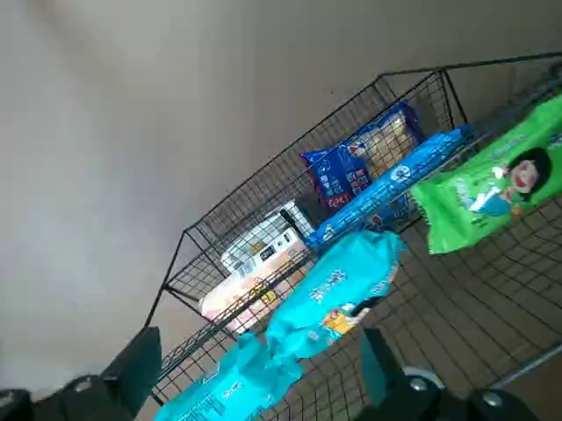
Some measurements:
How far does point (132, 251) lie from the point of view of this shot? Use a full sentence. Measured from the camera, point (132, 251) is 0.633m away.
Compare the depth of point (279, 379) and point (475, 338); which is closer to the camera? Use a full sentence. Looking at point (279, 379) and point (475, 338), the camera sits closer to point (279, 379).
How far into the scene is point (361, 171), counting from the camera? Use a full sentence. Point (361, 171) has a depth from the camera of 0.535m.
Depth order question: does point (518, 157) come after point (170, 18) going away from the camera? no
